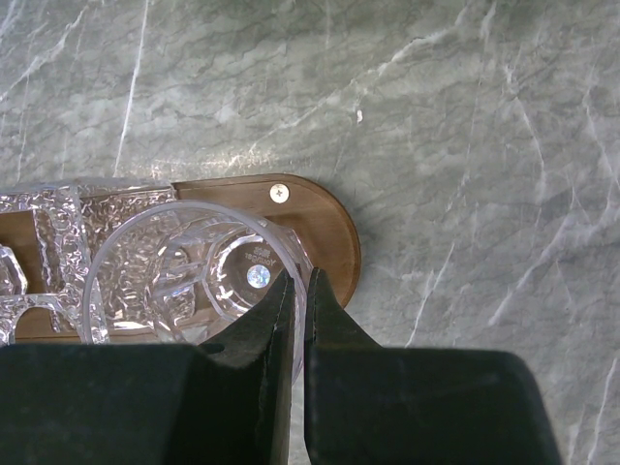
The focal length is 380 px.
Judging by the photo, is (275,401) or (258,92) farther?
(258,92)

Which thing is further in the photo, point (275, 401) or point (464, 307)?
point (464, 307)

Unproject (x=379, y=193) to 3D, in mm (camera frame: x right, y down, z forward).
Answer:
(40, -24, 243)

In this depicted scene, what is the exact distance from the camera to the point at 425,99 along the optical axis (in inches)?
9.20

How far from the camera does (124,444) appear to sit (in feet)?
0.096

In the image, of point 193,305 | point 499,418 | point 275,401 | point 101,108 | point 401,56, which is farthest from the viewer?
point 101,108

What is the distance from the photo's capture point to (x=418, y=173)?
0.784ft

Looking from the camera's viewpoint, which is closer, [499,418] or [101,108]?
[499,418]

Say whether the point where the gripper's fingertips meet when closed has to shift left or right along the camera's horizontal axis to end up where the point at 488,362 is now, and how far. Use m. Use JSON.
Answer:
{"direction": "right", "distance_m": 0.020}

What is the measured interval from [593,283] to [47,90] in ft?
1.265

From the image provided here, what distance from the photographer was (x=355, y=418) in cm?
3.0

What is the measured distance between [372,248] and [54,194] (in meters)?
0.173

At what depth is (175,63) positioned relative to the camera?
9.93 inches

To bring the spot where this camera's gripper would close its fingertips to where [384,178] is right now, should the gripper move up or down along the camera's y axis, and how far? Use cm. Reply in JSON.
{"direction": "up", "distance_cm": 5.1}

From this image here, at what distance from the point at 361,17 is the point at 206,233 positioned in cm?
16.1

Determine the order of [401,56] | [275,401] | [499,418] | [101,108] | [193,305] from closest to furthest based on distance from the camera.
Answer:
1. [499,418]
2. [275,401]
3. [193,305]
4. [401,56]
5. [101,108]

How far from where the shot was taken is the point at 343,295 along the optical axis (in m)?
0.227

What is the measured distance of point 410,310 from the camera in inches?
9.79

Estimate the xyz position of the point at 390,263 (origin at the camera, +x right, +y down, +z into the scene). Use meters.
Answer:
(0.048, 0.021, 0.247)

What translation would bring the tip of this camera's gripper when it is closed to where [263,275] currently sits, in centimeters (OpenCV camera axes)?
(-2.5, 0.7, 6.7)

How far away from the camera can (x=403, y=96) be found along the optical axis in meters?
0.235

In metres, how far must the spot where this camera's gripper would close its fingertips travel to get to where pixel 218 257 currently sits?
0.081

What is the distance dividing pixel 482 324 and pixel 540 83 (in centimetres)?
15.1

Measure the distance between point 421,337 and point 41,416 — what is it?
0.800ft

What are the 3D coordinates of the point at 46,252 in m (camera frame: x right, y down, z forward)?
(-0.177, 0.014, 0.246)

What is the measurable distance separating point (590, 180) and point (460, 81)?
0.098 meters

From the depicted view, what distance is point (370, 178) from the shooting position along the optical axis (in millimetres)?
243
